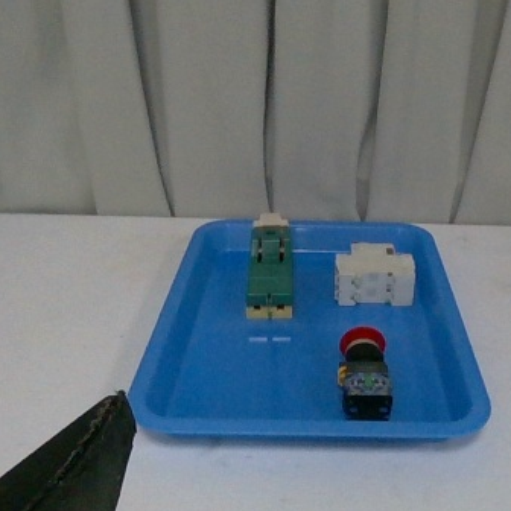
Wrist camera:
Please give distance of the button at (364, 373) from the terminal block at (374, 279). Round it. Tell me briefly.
~14 centimeters
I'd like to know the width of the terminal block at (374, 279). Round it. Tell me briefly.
Around 8 centimeters, I'd say.
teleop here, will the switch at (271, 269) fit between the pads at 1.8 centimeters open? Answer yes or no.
No.
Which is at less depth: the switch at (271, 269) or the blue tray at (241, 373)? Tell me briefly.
The blue tray sits closer.
